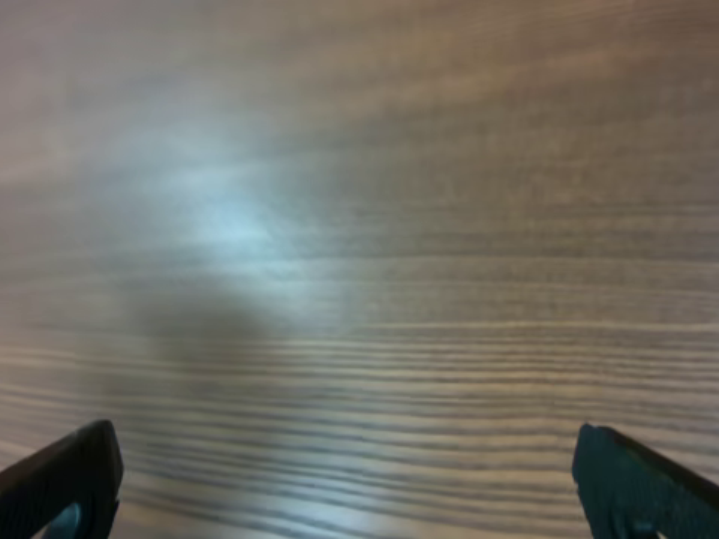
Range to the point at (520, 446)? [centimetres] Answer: 24 centimetres
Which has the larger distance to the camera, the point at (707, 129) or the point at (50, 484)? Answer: The point at (707, 129)
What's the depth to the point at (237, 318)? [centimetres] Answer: 31 centimetres
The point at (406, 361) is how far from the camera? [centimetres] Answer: 26 centimetres
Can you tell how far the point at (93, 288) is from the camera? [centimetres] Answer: 35 centimetres
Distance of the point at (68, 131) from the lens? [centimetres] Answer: 37 centimetres
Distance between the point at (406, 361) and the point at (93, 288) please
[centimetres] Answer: 24 centimetres
